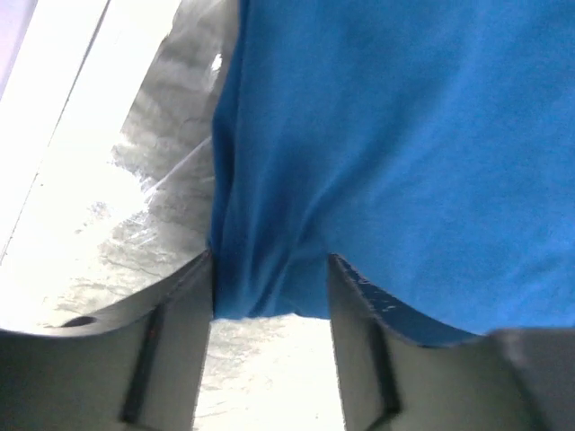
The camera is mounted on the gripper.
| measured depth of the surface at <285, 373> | 0.233 m. |
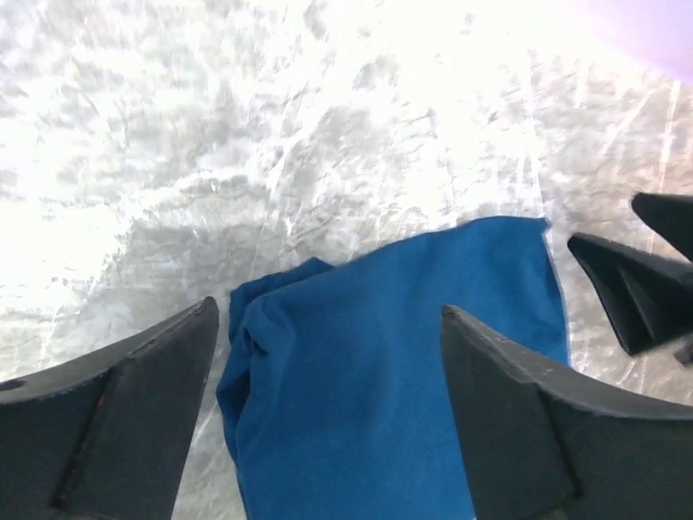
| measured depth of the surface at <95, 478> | 0.079 m. |
